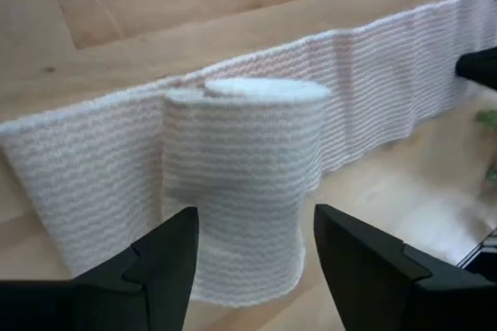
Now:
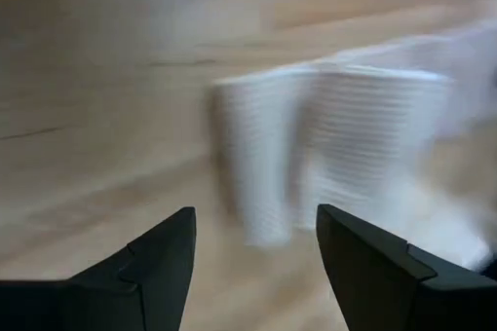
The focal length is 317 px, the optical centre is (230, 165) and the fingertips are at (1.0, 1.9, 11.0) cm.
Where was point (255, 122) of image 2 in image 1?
[70, 173]
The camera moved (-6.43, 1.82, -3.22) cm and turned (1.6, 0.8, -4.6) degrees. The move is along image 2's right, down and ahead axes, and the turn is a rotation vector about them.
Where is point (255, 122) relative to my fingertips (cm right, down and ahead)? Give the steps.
Same point in image 1: (70, 173)
Lens distortion: small
Corrected for the turn = (70, 173) rotated by (-1.6, -0.8, 4.6) degrees = (64, 169)
Parallax in x = 64 − 255 = -191 px
Pixels from centre = 64 − 230 = -166 px
Depth = (focal length × move right − pixels from centre × move ahead) / parallax = (317 × (-6.43) − (-166) × (-3.22)) / (-191) = (-2038.31 − 534.52) / (-191) = -2572.83 / (-191) = 13.5 cm
Right of the camera = (x − centre x) × depth / focal length = (255 − 230) × 13.5 / 317 = 1.1 cm
Down from the camera = (y − centre y) × depth / focal length = (122 − 165) × 13.5 / 317 = -1.8 cm
Offset = (right, down, depth) − fingertips = (1.1, -1.8, 13.5) − (1.0, 1.9, 11.0) = (0.1, -3.7, 2.5) cm
Would the fingertips close on that exact spot? no
